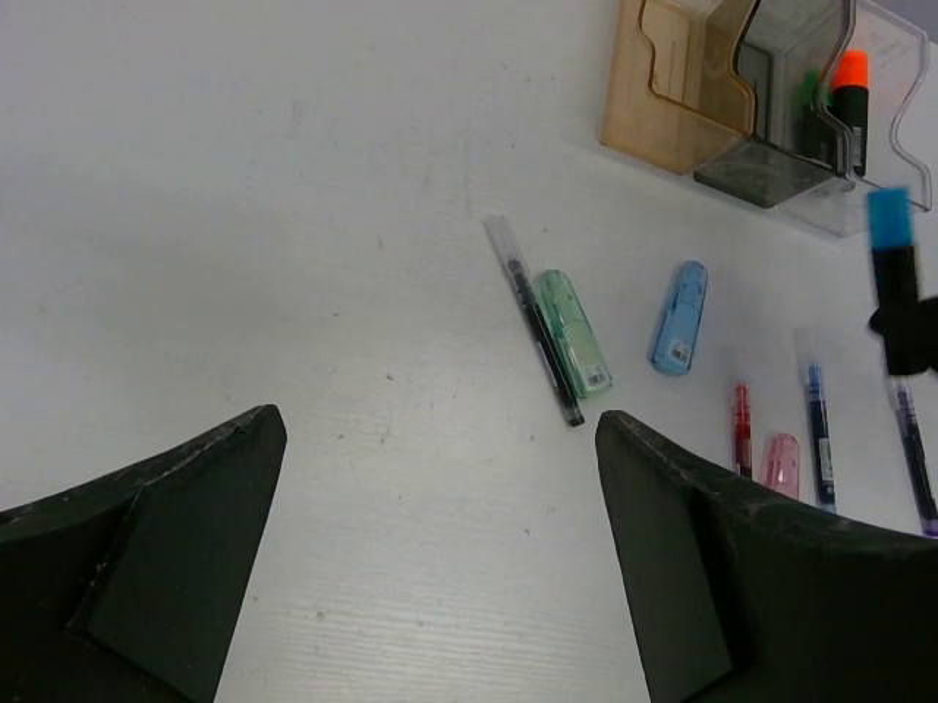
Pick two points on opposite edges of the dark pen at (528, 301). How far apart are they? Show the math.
Real size ~ 14.4 cm
Opposite edges: (492, 215), (580, 423)
Size in the image = sqrt((580 - 492)**2 + (423 - 215)**2) = 226 px
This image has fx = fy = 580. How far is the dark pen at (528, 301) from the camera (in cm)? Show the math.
Depth = focal length * real size / size in the image = 580 * 14.4 / 226 = 37.0 cm
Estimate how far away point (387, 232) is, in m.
0.348
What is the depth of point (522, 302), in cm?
36.4
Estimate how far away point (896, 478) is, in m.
0.437
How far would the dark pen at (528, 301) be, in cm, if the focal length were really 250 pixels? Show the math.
Depth = focal length * real size / size in the image = 250 * 14.4 / 226 = 15.9 cm
